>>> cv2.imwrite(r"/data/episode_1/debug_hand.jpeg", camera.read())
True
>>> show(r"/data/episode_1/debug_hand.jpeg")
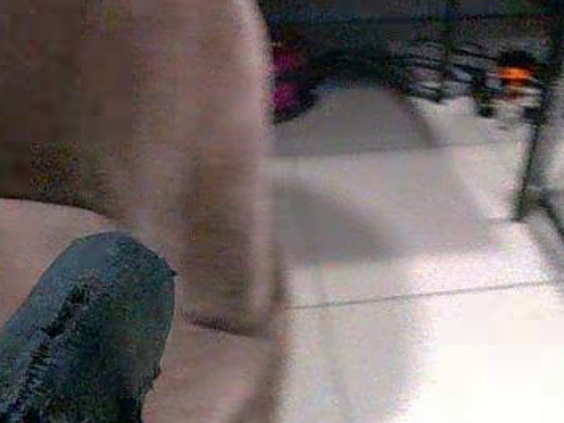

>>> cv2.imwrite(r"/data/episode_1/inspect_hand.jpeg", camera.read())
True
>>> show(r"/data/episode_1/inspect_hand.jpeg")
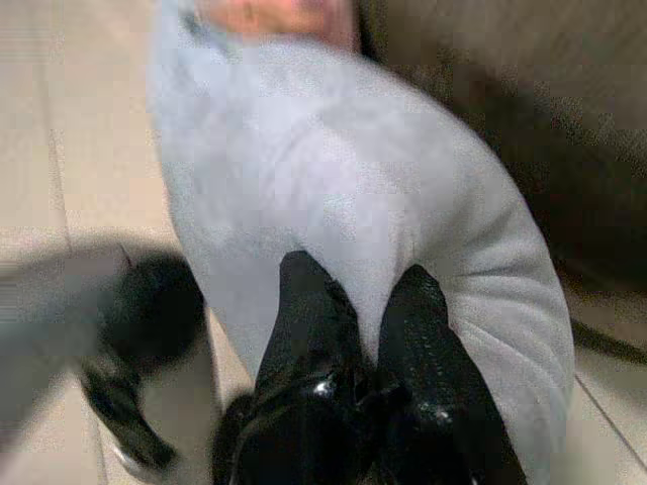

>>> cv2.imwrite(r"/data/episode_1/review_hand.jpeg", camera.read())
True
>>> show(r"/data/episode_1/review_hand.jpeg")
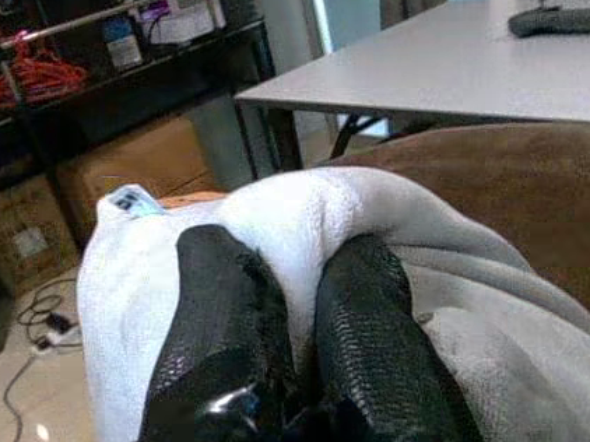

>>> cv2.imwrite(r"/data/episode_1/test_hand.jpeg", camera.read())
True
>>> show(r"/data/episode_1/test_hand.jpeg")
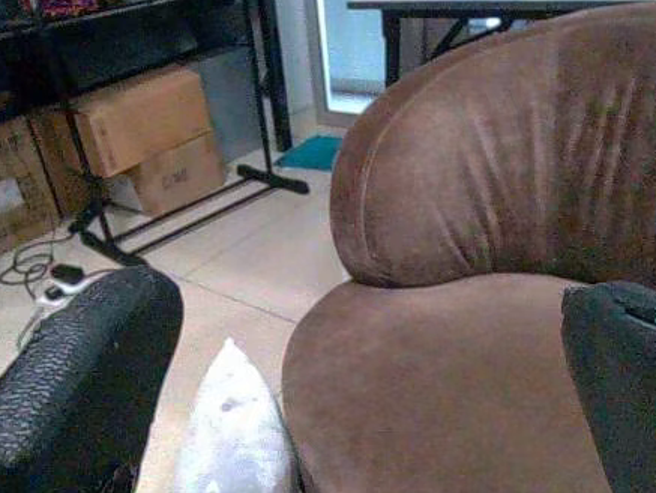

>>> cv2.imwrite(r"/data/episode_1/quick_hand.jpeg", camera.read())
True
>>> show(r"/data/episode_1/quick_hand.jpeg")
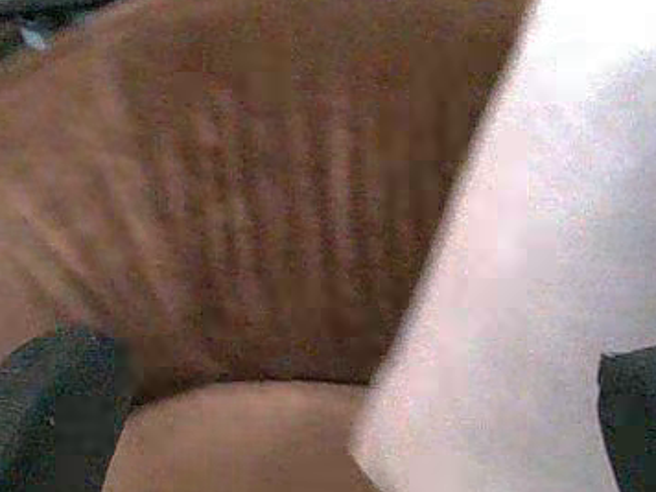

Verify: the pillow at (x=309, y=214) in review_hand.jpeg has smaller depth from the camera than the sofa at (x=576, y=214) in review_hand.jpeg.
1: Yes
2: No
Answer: 1
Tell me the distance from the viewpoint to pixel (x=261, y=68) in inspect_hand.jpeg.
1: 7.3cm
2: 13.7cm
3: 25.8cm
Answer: 2
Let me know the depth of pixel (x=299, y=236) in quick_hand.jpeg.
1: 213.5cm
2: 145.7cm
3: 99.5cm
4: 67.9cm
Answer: 4
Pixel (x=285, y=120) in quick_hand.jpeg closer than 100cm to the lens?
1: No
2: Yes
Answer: 2
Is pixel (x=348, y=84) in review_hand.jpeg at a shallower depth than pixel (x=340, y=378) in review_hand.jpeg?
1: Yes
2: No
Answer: 2
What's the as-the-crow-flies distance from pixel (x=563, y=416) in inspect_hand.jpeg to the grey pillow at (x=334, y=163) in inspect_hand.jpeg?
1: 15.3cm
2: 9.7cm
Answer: 2
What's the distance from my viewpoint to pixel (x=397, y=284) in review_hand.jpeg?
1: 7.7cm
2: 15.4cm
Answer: 1
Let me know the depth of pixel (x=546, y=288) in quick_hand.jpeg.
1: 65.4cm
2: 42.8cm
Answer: 2
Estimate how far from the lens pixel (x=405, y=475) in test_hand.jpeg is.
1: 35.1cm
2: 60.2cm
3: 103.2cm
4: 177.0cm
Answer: 2
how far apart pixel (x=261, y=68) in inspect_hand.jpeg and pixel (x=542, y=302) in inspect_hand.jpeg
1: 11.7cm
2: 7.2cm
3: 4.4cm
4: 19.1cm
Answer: 1
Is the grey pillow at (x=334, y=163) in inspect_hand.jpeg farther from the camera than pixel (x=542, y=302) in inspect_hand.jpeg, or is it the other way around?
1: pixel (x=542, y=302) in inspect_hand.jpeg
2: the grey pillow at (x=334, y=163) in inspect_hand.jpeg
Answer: 1
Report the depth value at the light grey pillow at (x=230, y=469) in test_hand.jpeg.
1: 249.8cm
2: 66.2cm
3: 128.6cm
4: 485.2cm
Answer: 2
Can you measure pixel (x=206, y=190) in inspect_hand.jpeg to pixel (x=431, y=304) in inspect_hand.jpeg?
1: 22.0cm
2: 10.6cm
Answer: 2
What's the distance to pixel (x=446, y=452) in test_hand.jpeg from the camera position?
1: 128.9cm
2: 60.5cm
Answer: 2
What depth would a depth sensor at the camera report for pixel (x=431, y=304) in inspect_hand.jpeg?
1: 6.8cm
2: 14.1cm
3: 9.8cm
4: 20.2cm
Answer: 1
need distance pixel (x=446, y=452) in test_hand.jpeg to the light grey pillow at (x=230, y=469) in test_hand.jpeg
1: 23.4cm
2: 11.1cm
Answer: 1
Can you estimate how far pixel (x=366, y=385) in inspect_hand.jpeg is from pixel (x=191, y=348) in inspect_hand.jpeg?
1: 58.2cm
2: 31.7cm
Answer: 2
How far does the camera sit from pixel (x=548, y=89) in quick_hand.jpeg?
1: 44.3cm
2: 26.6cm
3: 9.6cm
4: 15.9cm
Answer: 1
